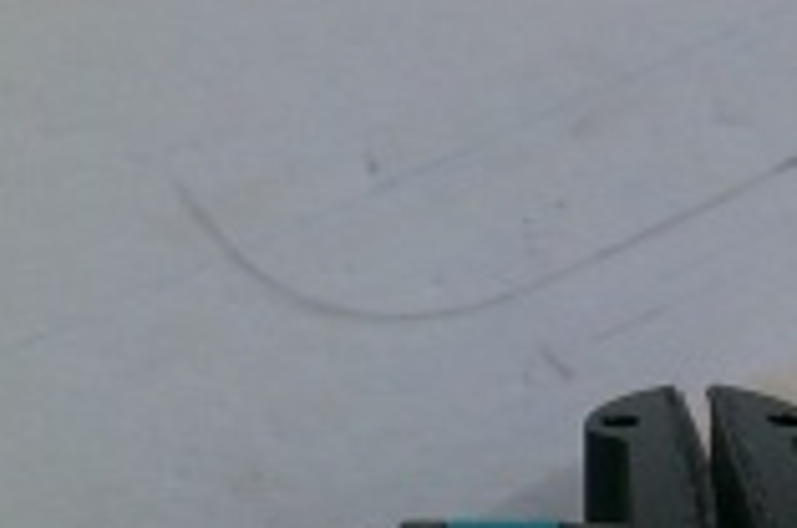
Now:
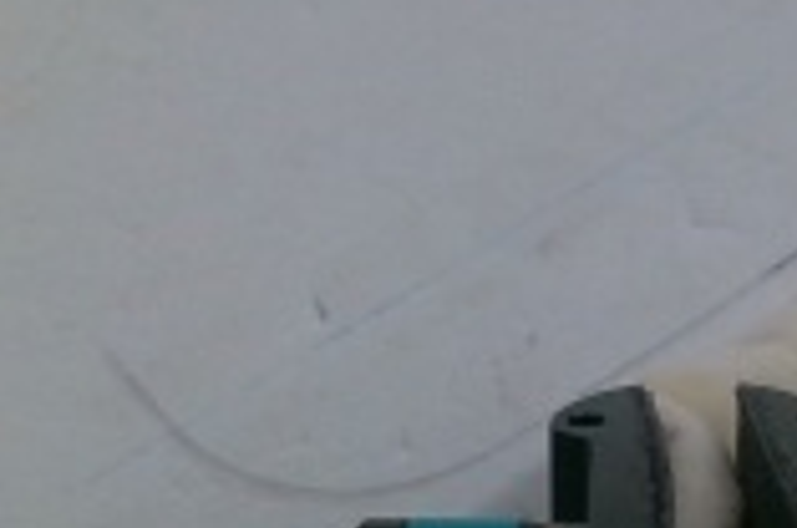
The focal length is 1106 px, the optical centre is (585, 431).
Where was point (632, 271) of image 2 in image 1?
[656, 155]
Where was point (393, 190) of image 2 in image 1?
[445, 70]
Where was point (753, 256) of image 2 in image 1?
[769, 152]
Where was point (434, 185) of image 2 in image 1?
[483, 69]
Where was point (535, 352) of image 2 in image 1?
[562, 216]
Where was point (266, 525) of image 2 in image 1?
[309, 337]
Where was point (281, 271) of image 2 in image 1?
[339, 130]
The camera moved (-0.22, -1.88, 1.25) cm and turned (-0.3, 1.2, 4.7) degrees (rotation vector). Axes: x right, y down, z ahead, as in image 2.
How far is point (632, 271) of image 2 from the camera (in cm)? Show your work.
In image 1: (656, 155)
Lens distortion: small
Corrected for the turn = (656, 155) rotated by (0.3, -1.2, -4.7) degrees = (610, 145)
Parallax in y = 145 - 271 = -126 px
Pixels from centre = 145 - 431 = -286 px
Depth = (focal length * move down - pixels from centre * move ahead) / parallax = (1106 * (-1.88) - (-286) * 1.25) / (-126) = (-2079.28 - (-357.5)) / (-126) = -1721.78 / (-126) = 13.7 cm
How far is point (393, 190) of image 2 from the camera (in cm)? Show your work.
In image 1: (445, 70)
Lens distortion: small
Corrected for the turn = (445, 70) rotated by (0.3, -1.2, -4.7) degrees = (392, 76)
Parallax in y = 76 - 190 = -114 px
Pixels from centre = 76 - 431 = -355 px
Depth = (focal length * move down - pixels from centre * move ahead) / parallax = (1106 * (-1.88) - (-355) * 1.25) / (-114) = (-2079.28 - (-443.75)) / (-114) = -1635.53 / (-114) = 14.3 cm
